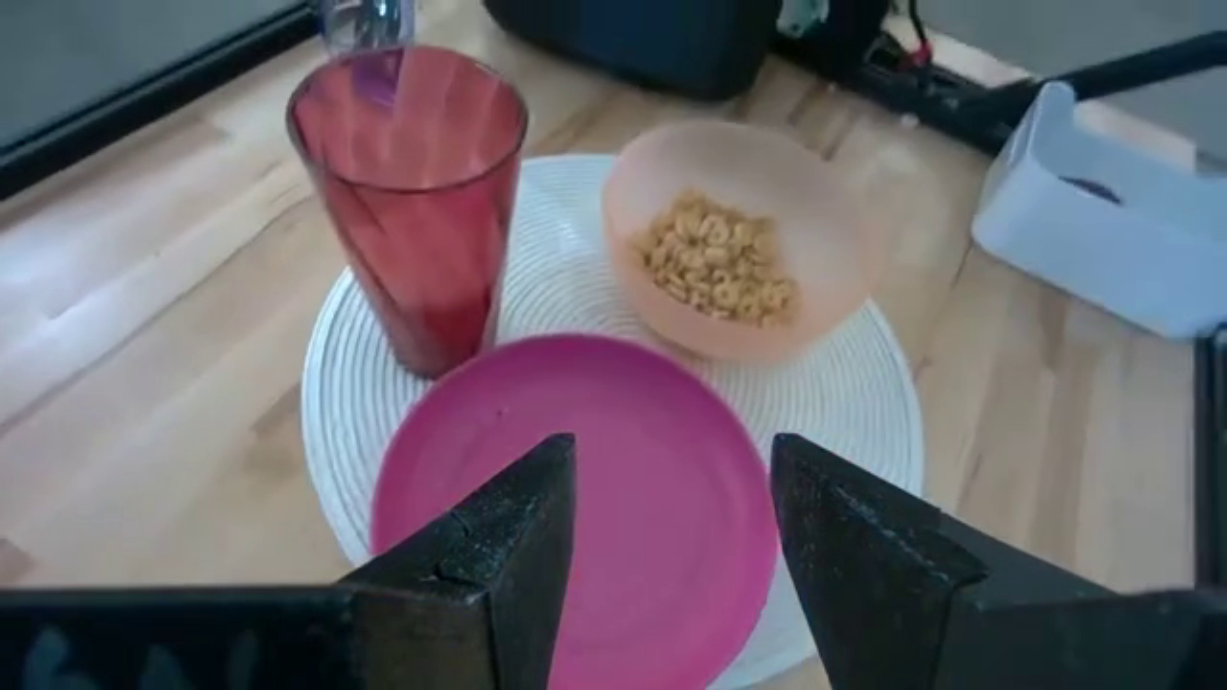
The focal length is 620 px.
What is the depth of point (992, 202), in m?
0.47
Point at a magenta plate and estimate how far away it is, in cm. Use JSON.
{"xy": [675, 524], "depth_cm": 32.4}
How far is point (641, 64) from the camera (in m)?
0.50
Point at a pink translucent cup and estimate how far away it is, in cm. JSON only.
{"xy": [407, 117], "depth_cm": 27.8}
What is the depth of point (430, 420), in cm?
31.6
